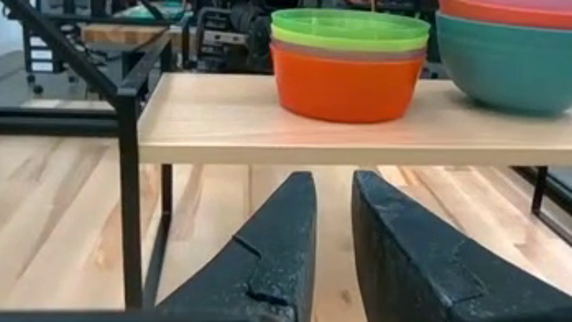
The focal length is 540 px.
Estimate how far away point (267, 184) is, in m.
0.624
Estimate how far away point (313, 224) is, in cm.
8.3
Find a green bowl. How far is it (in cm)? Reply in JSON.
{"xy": [367, 45], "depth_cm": 35.2}
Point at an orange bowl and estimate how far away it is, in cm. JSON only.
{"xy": [355, 92], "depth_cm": 36.4}
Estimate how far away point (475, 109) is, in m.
0.427
